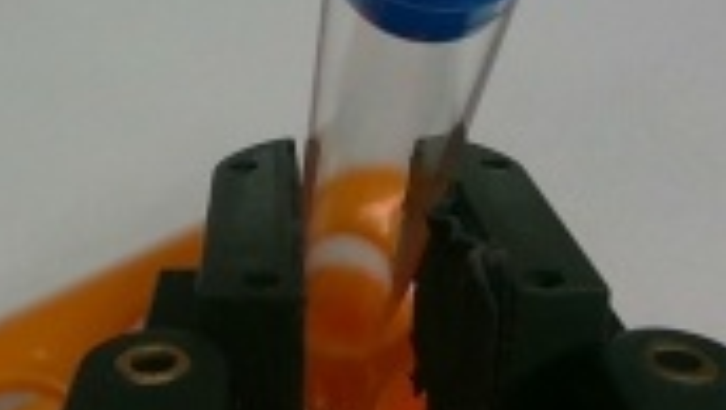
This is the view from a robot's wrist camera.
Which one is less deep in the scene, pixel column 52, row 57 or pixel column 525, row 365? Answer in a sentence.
Looking at pixel column 52, row 57 and pixel column 525, row 365, what sits nearer the lens is pixel column 525, row 365.

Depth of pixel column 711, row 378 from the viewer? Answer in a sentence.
In this image, the depth of pixel column 711, row 378 is roughly 6.9 cm.

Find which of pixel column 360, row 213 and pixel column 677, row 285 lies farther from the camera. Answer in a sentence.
Seen from the camera, of pixel column 360, row 213 and pixel column 677, row 285 the further one is pixel column 677, row 285.

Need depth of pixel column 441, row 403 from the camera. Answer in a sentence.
The z-distance from the camera to pixel column 441, row 403 is 8.4 cm.

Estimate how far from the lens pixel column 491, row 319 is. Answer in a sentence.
In this image, the depth of pixel column 491, row 319 is roughly 7.4 cm.

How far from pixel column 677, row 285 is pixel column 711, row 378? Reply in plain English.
Straight-line distance, pixel column 711, row 378 to pixel column 677, row 285: 11.6 cm.

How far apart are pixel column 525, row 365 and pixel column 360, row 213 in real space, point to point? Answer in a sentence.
The distance from pixel column 525, row 365 to pixel column 360, row 213 is 1.9 cm.

